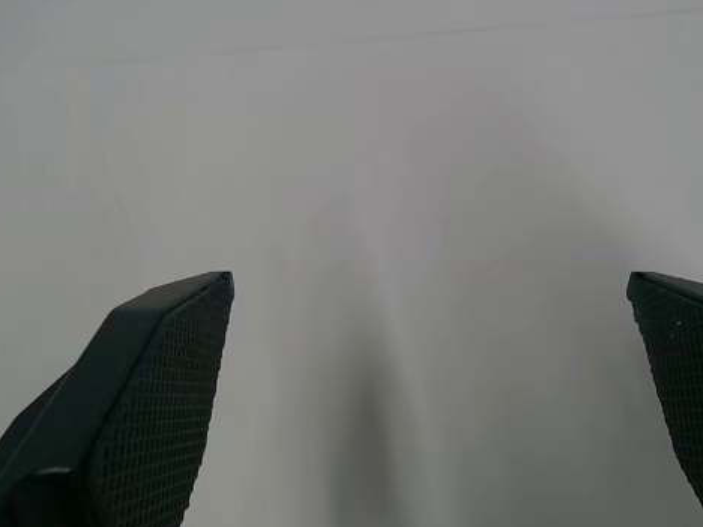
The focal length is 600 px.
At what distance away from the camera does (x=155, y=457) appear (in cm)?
7.0

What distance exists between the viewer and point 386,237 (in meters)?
0.197

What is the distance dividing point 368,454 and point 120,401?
3.89 inches

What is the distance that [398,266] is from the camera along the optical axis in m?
0.189

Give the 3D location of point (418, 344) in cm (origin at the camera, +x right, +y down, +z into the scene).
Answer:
(1.9, 2.3, 16.9)

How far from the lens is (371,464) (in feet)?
0.489

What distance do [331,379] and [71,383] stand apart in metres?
0.108

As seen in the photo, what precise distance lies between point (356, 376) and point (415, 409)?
0.77 inches

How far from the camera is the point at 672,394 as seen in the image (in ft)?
0.285

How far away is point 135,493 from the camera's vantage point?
0.066 m

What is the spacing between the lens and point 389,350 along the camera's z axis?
0.557ft

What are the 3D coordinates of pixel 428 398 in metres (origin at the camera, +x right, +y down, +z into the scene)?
(0.021, 0.036, 0.157)

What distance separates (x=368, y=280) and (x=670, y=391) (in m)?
0.110

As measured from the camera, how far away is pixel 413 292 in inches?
7.13

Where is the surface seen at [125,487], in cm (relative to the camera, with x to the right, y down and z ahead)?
(-2.3, 2.3, 6.3)

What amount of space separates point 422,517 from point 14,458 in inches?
4.03

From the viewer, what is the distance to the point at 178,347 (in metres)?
0.078
